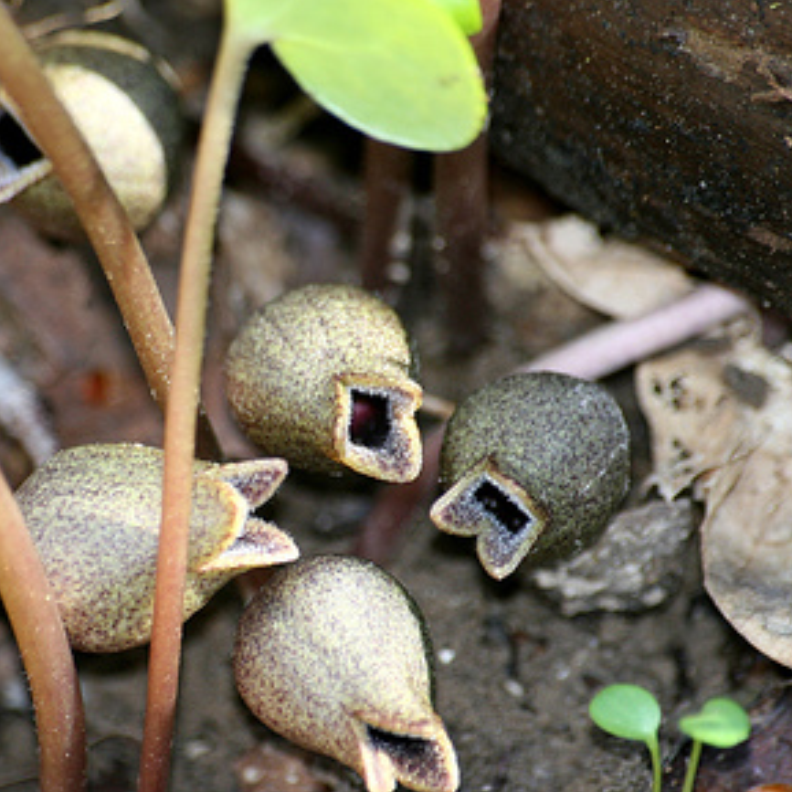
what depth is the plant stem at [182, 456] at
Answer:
Approximately 180 millimetres.
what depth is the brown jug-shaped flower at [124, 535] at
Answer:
Approximately 195 millimetres.
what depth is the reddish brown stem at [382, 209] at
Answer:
Approximately 245 millimetres.
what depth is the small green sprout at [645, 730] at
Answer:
Approximately 193 millimetres.
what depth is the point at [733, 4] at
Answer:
Approximately 204 millimetres.
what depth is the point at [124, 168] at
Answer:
Approximately 224 millimetres.
